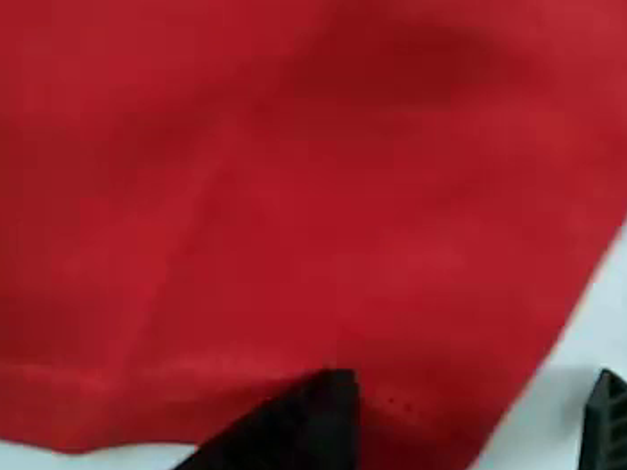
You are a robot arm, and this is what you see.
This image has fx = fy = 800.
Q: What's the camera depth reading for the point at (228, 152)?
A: 11.6 centimeters
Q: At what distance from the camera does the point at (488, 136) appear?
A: 11.1 centimeters
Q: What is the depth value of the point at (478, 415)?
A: 12.7 centimeters
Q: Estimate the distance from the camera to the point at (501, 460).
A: 13.0 centimeters
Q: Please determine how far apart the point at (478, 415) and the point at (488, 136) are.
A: 4.6 centimeters
